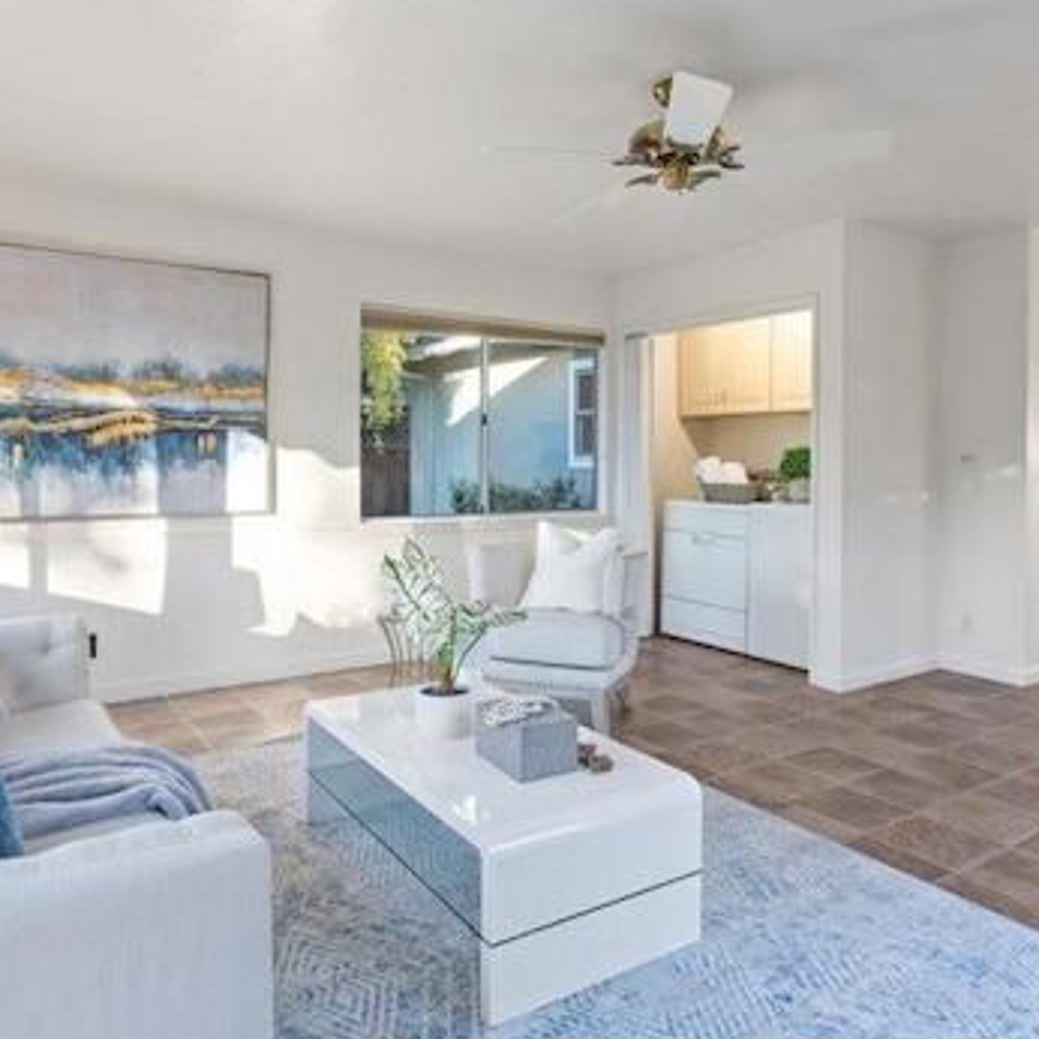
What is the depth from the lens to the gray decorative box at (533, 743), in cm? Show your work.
Edge pixels: (473, 738), (579, 738)
True span parallel to the image plane ≈ 27.2 cm
Apparent span = 579 - 473 = 106 px
Focal length ≈ 900 px
Depth = focal length · true span / apparent span = 900 · 27.2 / 106 = 230.9 cm
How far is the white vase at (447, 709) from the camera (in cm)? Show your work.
Edge pixels: (413, 709), (473, 709)
True span parallel to the image plane ≈ 17.1 cm
Apparent span = 473 - 413 = 60 px
Depth = focal length · true span / apparent span = 900 · 17.1 / 60 = 256.5 cm
